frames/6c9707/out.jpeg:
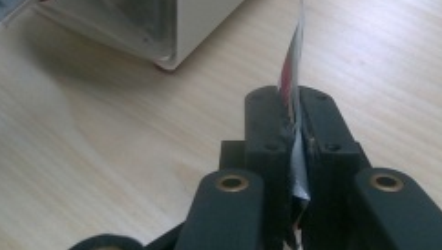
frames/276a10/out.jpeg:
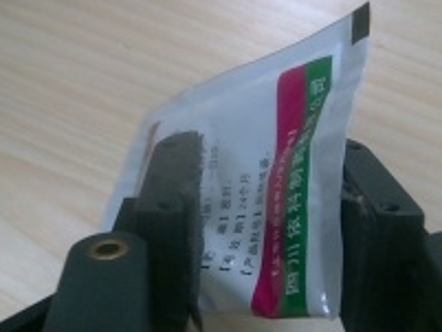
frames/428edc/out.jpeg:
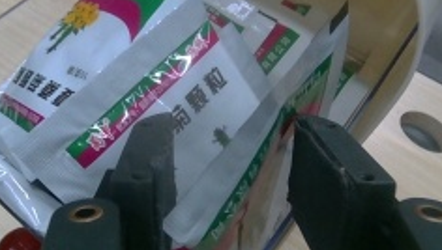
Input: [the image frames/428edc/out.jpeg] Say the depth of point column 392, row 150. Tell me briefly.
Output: I'd estimate 35.7 cm.
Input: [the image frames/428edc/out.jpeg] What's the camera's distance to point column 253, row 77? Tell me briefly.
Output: About 13.9 cm from the camera.
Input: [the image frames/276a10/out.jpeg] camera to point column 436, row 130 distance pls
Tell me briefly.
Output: I'd say 17.4 cm.
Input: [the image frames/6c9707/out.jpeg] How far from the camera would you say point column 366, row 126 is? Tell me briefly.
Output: Depth: 21.8 cm.
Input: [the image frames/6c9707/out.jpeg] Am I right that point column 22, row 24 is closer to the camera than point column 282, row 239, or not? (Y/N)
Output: N.
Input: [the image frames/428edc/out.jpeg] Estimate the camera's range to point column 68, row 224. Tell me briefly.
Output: Estimated at 6.4 cm.
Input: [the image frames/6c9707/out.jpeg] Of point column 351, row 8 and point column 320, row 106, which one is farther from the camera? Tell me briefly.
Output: Probably point column 351, row 8.
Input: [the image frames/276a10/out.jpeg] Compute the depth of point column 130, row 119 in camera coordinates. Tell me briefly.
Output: Looks like 16.0 cm.
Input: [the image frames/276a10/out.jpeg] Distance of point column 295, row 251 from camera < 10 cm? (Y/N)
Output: Y.
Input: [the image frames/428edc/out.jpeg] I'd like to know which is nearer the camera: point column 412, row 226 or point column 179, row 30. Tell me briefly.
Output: The nearer one is point column 412, row 226.
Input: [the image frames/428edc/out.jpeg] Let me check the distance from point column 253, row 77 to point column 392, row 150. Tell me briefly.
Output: approx 25.9 cm
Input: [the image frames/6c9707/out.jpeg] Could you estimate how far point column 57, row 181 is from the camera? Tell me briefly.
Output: Maybe 18.4 cm.
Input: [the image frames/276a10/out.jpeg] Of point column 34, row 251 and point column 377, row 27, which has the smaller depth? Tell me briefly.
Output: Pretty sure it's point column 34, row 251.
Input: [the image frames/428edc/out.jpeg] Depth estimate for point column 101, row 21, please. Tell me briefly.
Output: Looks like 13.7 cm.
